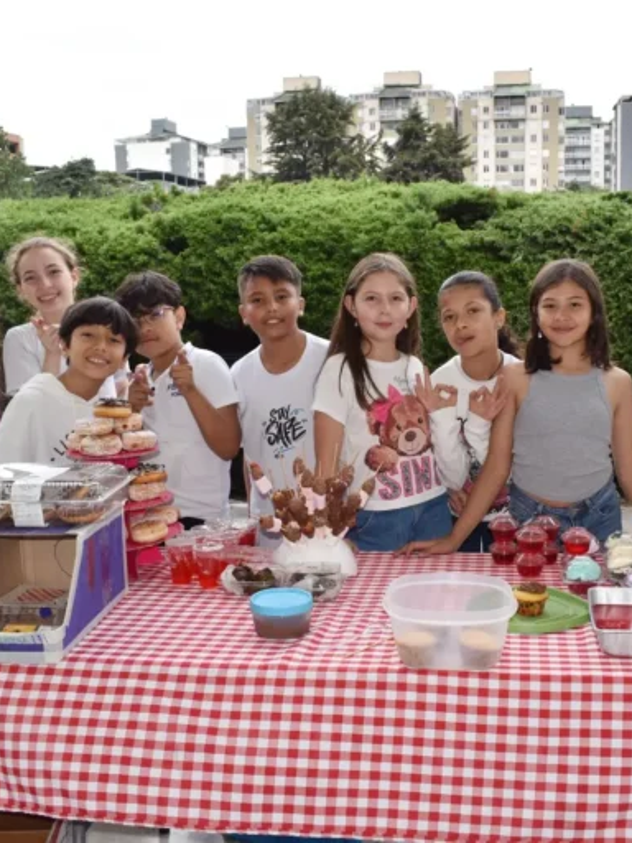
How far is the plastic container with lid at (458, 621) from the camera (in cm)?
192.1
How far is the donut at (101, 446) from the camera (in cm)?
246.1
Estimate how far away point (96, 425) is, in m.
2.479
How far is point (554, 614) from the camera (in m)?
2.191
